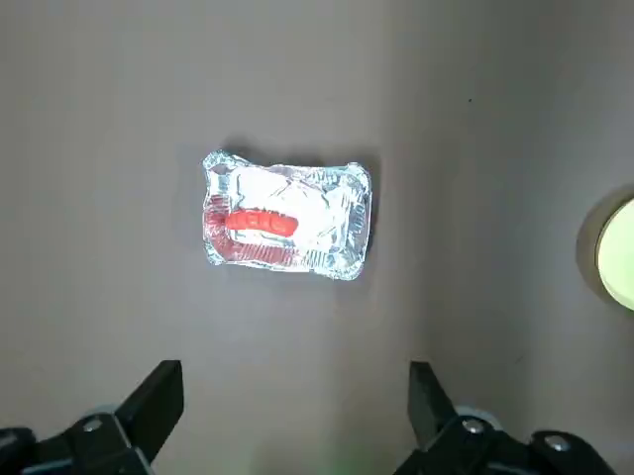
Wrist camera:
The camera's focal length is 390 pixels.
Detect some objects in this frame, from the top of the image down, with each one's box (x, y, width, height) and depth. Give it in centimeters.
1. silver foil tray: [202, 150, 169, 130]; 53.6 cm
2. red sausage: [226, 210, 72, 28]; 54.5 cm

